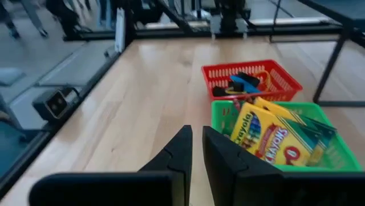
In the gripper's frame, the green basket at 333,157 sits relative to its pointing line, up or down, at 0.080 metres down.
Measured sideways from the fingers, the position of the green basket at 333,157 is 0.167 metres to the right.
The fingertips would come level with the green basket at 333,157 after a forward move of 0.083 metres.
